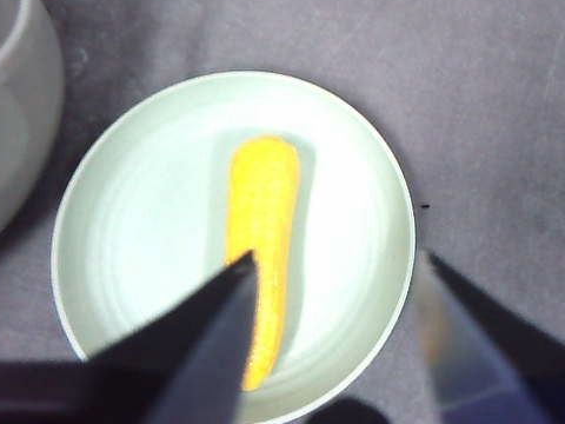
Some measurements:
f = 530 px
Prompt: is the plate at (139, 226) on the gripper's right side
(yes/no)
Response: no

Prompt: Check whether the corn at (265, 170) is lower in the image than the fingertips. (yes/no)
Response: No.

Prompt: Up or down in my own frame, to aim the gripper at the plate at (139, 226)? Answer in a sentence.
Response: Shift down.

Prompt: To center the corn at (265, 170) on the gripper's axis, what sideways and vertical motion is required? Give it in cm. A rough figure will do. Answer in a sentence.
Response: Move the gripper 4 cm left and 4 cm down.

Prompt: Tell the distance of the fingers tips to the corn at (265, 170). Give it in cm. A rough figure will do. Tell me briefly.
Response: 17 cm, roughly.

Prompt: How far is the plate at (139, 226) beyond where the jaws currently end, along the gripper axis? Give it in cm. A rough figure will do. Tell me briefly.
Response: The plate at (139, 226): 17 cm.

